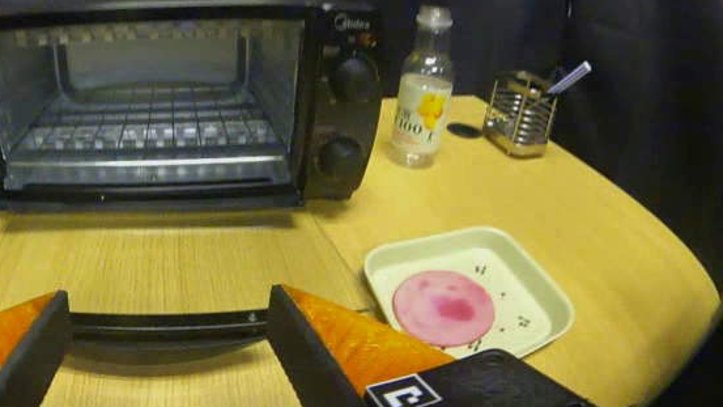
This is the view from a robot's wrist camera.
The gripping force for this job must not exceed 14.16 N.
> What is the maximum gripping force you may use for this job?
The maximum gripping force is 14.16 N.
> Please report the distance between the lens and the oven at pixel (158, 106). Report lengths in millimeters. Answer in JSON.
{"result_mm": 403}
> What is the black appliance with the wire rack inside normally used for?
It is normally used for heating, toasting or baking food.
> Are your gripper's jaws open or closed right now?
The gripper's jaws are open, with a wide gap between them.
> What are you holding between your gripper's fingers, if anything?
The gripper doesn't appear to be holding anything between its fingers.
